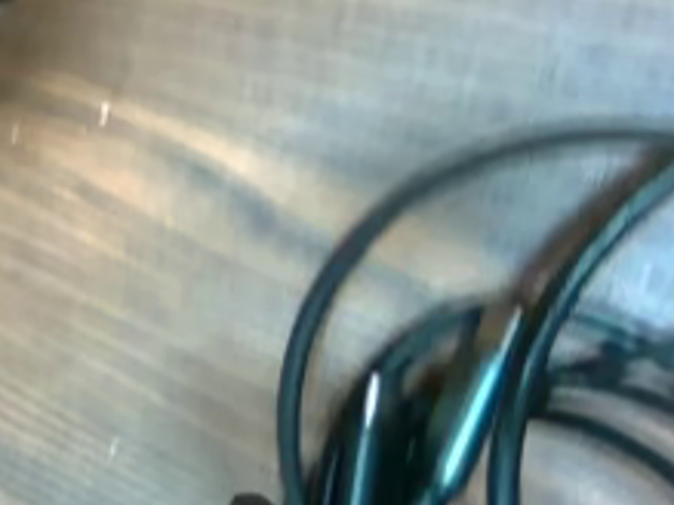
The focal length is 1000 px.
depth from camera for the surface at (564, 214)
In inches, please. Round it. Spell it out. Seven inches.
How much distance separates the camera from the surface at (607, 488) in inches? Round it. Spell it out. Seven inches.
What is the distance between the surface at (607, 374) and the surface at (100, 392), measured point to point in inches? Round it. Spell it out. Three inches.
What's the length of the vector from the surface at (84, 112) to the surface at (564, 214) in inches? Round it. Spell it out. Four inches.
